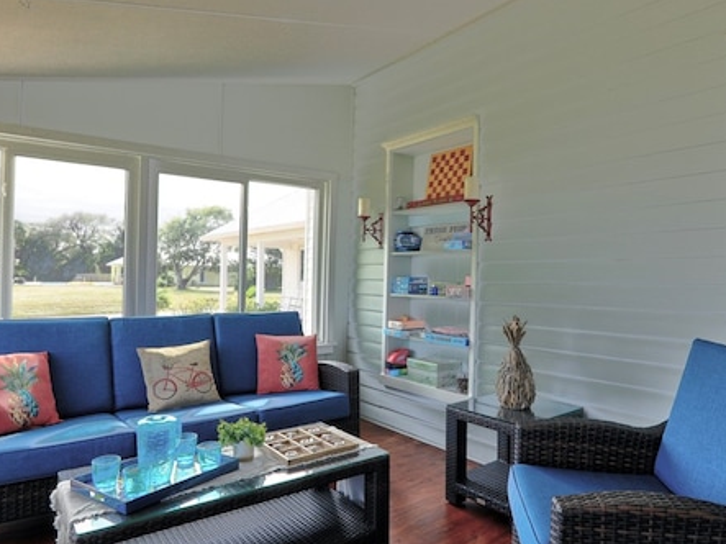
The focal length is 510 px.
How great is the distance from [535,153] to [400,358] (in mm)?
1951

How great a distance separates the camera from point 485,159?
352 centimetres

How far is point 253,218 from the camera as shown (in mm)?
4536

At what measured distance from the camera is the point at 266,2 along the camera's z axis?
9.17 ft

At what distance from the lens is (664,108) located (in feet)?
8.28

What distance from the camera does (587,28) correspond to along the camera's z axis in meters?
2.89

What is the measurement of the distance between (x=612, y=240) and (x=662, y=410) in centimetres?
93

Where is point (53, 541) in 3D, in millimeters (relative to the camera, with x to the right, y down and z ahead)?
(-1442, 1263, 2509)

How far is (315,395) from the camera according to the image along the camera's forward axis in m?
3.36

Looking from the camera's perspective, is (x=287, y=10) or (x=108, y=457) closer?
(x=108, y=457)

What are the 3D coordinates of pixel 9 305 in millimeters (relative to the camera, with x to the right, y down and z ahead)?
(-2295, 218, 3498)

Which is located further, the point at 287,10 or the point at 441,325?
the point at 441,325

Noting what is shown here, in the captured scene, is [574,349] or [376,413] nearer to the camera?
[574,349]

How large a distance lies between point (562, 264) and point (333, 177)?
2.50 meters

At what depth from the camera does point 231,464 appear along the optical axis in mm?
2109

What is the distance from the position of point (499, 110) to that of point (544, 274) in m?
1.18

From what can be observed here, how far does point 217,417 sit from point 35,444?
2.69 feet

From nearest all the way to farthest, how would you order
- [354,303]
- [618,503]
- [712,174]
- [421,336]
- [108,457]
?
1. [618,503]
2. [108,457]
3. [712,174]
4. [421,336]
5. [354,303]

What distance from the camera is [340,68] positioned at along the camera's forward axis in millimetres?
4259

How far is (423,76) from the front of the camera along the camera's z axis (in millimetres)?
4092

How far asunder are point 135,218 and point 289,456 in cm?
251

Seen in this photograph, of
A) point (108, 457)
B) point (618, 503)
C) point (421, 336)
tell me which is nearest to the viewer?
point (618, 503)

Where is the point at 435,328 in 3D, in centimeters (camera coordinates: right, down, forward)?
(59, 46, 409)
